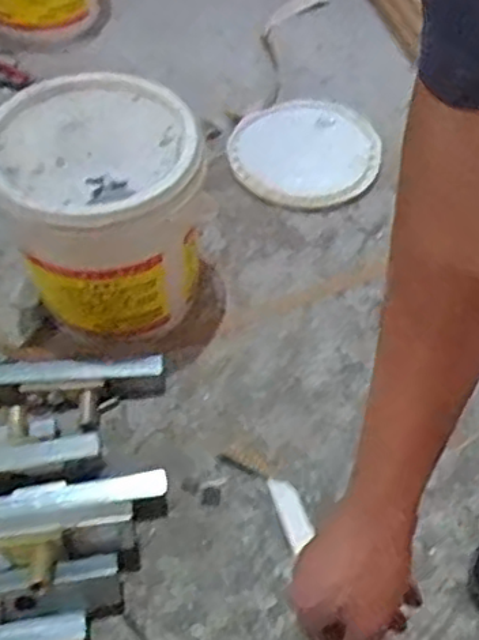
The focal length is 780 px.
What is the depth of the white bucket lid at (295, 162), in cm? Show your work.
Opposite edges: (226, 154), (382, 154)
True size ≈ 28.6 cm
Size in pixels = 382 − 226 = 156 px
Distance from the camera = focal length × true size ÷ size in pixels = 780 × 28.6 ÷ 156 = 143.0 cm
